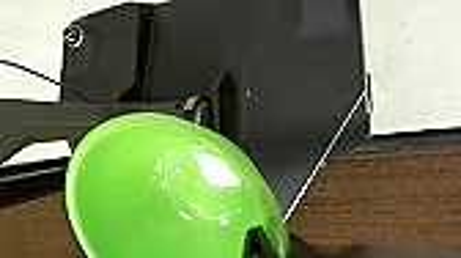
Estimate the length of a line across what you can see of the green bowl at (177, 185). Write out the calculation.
Physical span ≈ 11.7 cm
Opposite edges: (64, 185), (267, 185)
Span in the image = 267 − 64 = 203 px
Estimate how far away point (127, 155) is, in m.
0.15
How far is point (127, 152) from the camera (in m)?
0.15
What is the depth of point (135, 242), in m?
0.15
